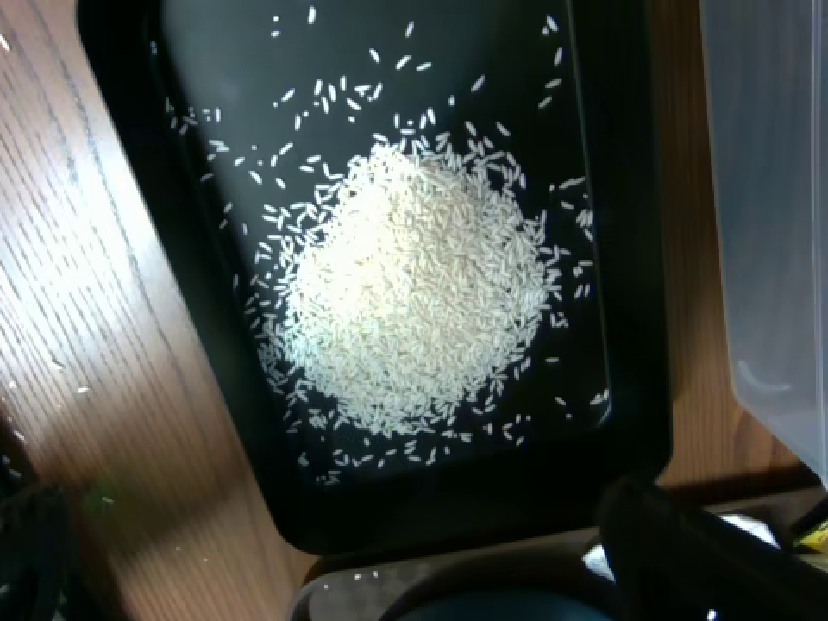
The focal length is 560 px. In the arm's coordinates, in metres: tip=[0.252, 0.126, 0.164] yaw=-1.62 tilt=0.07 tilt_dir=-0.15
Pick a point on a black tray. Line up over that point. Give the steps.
Black tray: pixel (506, 490)
Where the gripper would land: (327, 244)
Gap right in the picture ≈ 0.097 m
Gap up in the picture ≈ -0.130 m
Picture right, in the arm's axes = (cos(yaw), sin(yaw)) = (cos(-1.62), sin(-1.62)) = (-0.049, -0.999)
Picture up, in the arm's axes = (-sin(yaw), cos(yaw)) = (0.999, -0.049)
Move = gap right × picture right + gap up × picture up = 0.097 × (-0.049, -0.999) + (-0.130) × (0.999, -0.049) = (-0.135, -0.091) m
New position = tip + move = (0.252, 0.126) + (-0.135, -0.091) = (0.117, 0.035) m
Length of the move = √((-0.135)² + (-0.091)²) = 0.163 m
Lined up already (within 0.02 m)? 0.163 ≥ 0.02, so no
